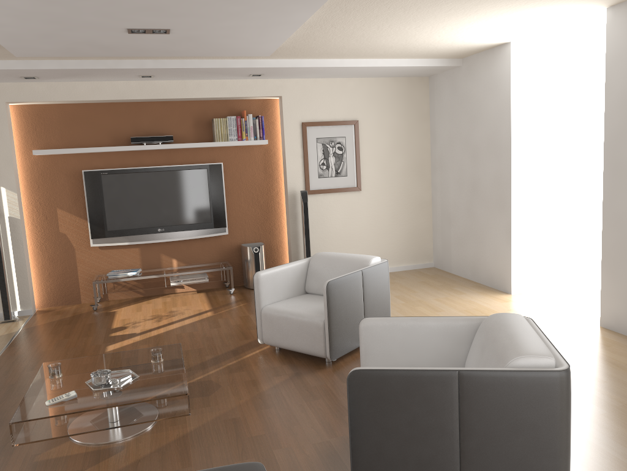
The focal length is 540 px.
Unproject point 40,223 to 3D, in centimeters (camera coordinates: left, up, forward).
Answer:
(311, 14, 619)

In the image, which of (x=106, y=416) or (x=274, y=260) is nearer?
(x=106, y=416)

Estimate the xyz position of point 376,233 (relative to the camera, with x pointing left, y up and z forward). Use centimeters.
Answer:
(-83, 2, 711)

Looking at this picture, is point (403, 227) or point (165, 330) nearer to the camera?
point (165, 330)

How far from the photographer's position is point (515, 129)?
5550 millimetres

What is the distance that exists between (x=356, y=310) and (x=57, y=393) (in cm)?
215

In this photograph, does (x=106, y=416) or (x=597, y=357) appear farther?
(x=597, y=357)

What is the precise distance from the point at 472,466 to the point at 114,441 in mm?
2007

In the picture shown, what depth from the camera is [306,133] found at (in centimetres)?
666

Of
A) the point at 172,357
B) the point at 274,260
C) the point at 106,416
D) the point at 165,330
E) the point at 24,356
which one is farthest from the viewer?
the point at 274,260

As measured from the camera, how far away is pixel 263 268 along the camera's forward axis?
6.66 meters

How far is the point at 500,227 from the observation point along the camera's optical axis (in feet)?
19.2

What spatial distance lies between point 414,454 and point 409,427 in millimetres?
123

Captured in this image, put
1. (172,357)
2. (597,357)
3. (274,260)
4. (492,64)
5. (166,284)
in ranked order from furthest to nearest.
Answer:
(274,260) → (166,284) → (492,64) → (597,357) → (172,357)

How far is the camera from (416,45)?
17.5 feet

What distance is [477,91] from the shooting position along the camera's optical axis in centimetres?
603

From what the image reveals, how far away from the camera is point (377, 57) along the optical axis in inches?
232

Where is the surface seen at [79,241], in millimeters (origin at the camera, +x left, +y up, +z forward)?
(2732, -75, 6334)

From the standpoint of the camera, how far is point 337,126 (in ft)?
22.2

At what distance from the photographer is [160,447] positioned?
304cm

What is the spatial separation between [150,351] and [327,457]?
1381 millimetres

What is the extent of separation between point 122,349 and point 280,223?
2835mm

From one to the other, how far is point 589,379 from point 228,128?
4.63 meters
